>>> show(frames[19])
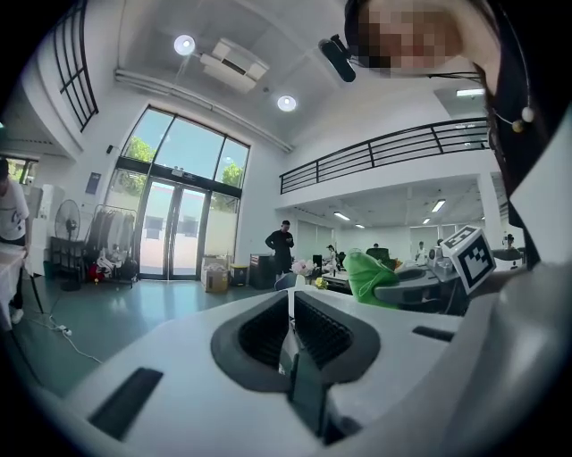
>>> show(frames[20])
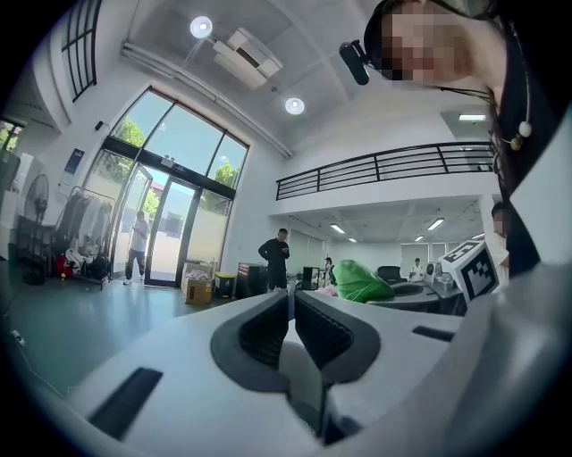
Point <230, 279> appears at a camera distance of 9 ft.
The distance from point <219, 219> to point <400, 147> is 15 ft.
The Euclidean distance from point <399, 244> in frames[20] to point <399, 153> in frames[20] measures 15 ft.
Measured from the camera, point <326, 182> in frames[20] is 11 ft away.
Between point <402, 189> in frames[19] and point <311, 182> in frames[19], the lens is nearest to point <402, 189> in frames[19].
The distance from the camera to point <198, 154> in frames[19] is 10 ft.
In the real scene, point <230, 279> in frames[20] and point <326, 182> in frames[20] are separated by 11 ft, point to point.
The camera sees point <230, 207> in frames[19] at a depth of 12 ft.
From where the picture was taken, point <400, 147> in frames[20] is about 7 ft away.
